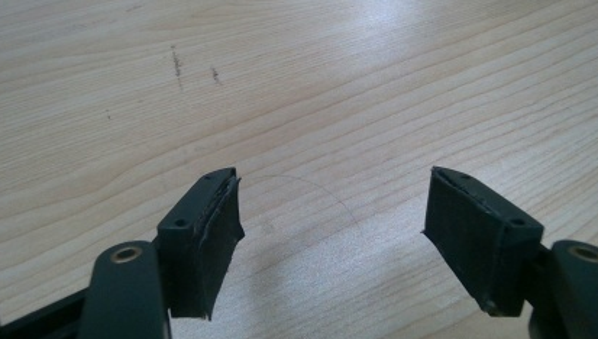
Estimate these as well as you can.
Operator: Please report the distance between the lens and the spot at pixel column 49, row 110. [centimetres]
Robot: It's about 18.4 cm away.
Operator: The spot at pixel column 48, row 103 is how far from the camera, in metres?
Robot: Depth: 0.187 m.
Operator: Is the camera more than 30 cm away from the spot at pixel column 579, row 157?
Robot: No.
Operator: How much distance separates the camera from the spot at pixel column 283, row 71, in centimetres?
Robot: Somewhere near 18.5 cm.
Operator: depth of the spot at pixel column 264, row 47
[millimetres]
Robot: Maybe 196 mm.
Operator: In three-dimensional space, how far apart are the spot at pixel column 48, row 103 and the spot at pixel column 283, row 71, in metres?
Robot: Roughly 0.141 m in a straight line.
